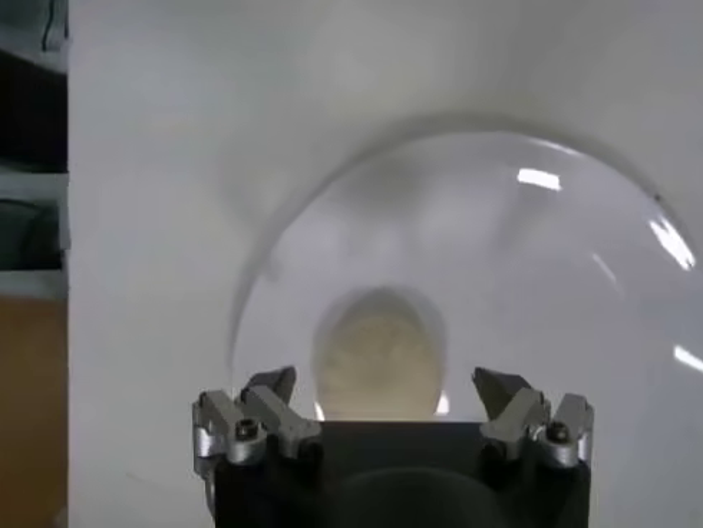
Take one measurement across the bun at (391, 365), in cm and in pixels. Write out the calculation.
Real span ≈ 7.9 cm
Edge pixels: (317, 365), (439, 365)
Span in the image = 439 - 317 = 122 px
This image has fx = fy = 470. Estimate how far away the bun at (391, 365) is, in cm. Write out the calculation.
Distance from the camera = focal length · real span / span in the image = 470 · 7.9 / 122 = 30.4 cm
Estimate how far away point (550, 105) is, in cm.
32.0
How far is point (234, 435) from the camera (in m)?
0.142
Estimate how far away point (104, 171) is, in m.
0.314
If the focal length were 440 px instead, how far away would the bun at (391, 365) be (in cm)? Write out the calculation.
Distance from the camera = focal length · real span / span in the image = 440 · 7.9 / 122 = 28.5 cm
